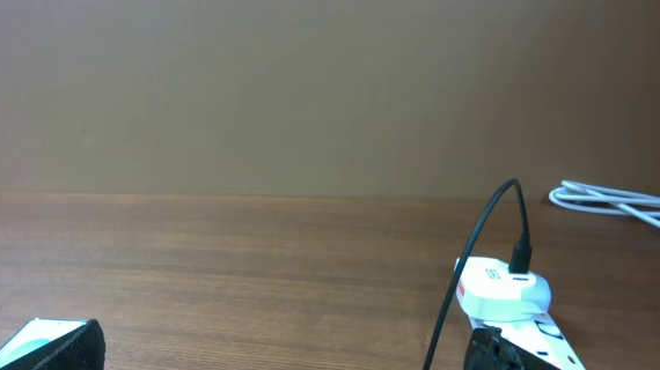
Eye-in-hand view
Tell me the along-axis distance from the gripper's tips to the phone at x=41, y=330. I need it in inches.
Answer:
8.2
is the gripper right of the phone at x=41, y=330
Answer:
Yes.
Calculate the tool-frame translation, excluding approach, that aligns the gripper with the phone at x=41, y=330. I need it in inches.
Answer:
9.5 to the left; 7.5 down
